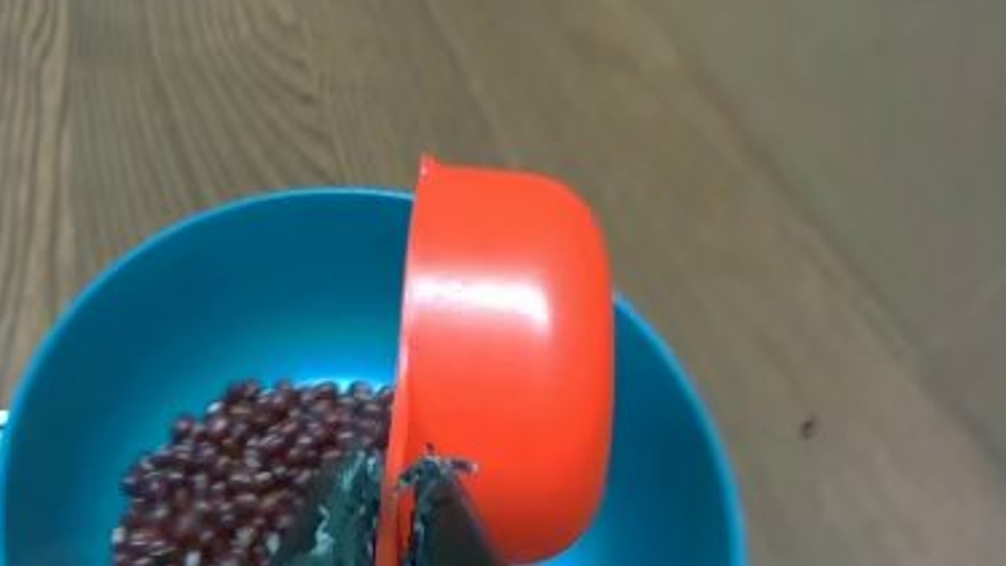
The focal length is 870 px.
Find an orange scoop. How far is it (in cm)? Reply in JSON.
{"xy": [505, 379], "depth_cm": 11.4}
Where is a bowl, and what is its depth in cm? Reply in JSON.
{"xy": [253, 293], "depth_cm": 26.1}
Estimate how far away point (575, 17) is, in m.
0.57
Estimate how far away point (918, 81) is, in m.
0.40
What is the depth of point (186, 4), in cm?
49.3
